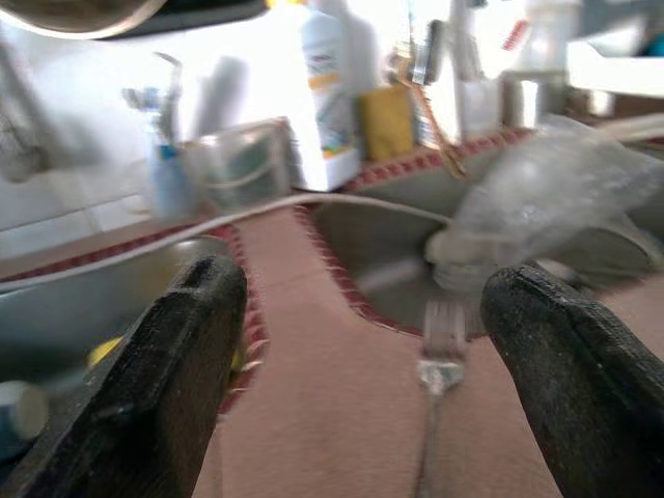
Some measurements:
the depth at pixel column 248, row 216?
About 48 centimeters.
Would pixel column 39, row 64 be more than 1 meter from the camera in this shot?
No.
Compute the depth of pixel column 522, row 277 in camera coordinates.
I'd estimate 9 centimeters.
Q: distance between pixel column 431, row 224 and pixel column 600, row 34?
Around 35 centimeters.
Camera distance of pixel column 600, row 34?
The depth is 57 centimeters.
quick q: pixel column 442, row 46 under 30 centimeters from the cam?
No.
